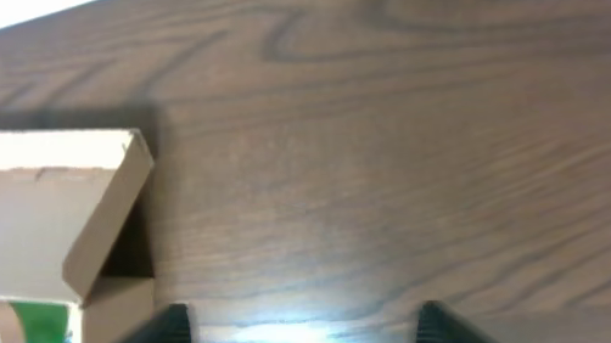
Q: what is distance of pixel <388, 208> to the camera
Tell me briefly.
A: Depth: 33.4 centimeters.
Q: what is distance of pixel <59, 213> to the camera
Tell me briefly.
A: About 32.0 centimeters from the camera.
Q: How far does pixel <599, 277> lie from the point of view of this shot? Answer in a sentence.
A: It's about 30.5 centimeters away.
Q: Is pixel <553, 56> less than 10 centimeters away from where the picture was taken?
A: No.
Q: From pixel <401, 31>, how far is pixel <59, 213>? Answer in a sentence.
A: It's about 32.4 centimeters.
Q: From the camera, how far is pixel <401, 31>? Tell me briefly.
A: Depth: 34.1 centimeters.
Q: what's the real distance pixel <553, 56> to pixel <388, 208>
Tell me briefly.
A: Straight line: 17.9 centimeters.
